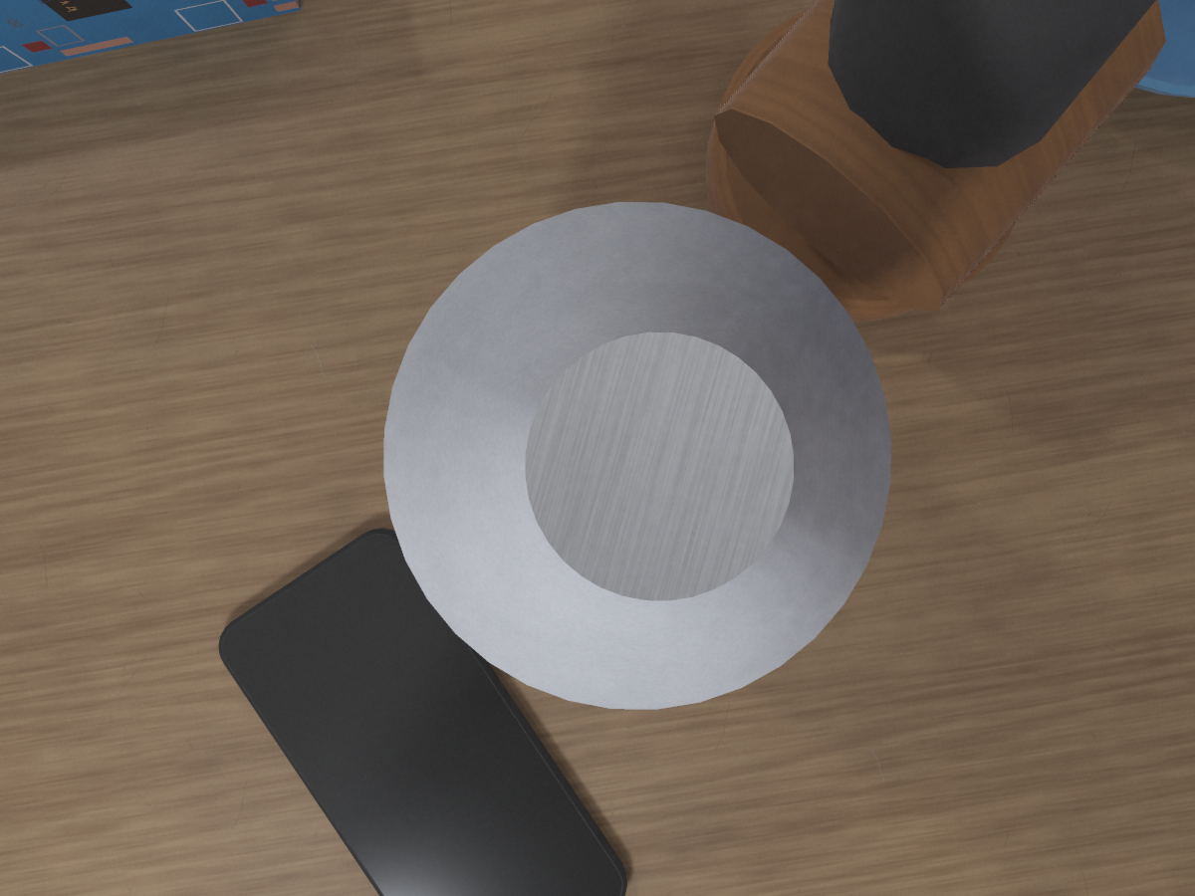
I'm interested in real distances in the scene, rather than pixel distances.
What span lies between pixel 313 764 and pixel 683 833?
133mm

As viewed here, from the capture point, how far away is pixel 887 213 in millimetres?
308

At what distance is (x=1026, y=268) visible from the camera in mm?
453

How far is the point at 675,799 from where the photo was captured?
45.4 centimetres

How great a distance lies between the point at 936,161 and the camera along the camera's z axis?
0.307 metres

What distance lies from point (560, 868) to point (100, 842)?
0.164 meters

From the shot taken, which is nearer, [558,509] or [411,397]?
[558,509]

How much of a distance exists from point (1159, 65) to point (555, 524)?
0.381 m

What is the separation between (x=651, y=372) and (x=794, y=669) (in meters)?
0.330

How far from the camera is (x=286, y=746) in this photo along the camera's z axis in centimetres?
44.6

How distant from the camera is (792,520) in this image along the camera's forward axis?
0.589 feet

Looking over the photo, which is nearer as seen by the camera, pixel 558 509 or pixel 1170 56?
pixel 558 509

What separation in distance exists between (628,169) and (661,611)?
0.300 m

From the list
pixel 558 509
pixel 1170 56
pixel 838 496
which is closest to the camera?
pixel 558 509

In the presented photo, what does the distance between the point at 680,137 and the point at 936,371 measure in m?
0.123

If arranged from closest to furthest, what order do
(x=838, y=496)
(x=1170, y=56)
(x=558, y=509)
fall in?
1. (x=558, y=509)
2. (x=838, y=496)
3. (x=1170, y=56)

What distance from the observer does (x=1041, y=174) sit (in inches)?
12.85

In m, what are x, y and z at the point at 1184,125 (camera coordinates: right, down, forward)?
(0.208, -0.114, 0.452)

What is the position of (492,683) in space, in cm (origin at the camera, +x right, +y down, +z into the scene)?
(-3.7, 8.2, 44.6)

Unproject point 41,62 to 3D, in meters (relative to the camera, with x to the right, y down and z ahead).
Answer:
(-0.196, -0.136, 0.449)

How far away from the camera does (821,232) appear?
0.366 metres

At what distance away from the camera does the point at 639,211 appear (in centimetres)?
21.6
